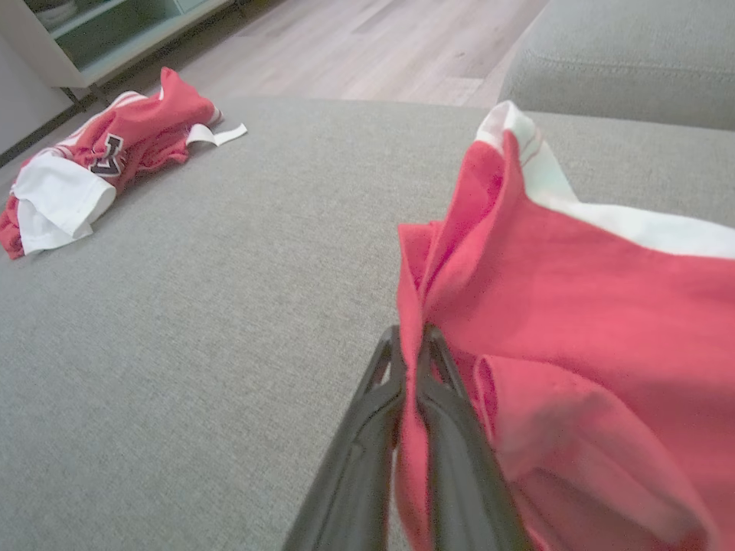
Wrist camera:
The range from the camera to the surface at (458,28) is 1.423 m.
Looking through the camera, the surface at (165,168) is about 0.401 m away.
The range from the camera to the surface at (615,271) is 0.148 m.
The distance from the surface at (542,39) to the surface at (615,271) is 0.432 m.
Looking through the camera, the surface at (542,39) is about 0.454 m away.
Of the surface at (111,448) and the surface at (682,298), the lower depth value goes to the surface at (682,298).
